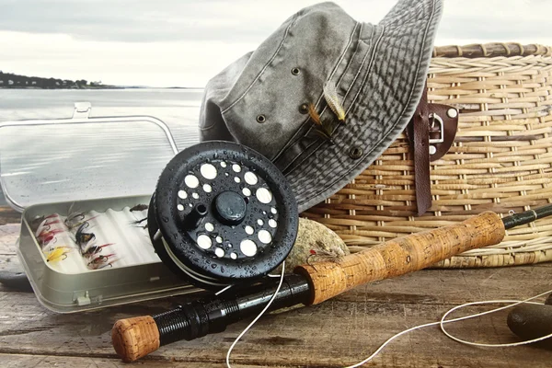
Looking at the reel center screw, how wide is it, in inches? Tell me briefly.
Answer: Probably around 0.8 inches.
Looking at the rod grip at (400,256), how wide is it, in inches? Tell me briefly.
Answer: Probably around 1.0 inches.
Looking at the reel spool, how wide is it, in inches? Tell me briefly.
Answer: Probably around 3.9 inches.
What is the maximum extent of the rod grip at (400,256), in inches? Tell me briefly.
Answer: Roughly 5.7 inches at its longest.
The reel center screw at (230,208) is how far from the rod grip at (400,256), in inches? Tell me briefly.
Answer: Looks like 5.2 inches.
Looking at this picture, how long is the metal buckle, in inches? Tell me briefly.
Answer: I'd say 1.2 inches.
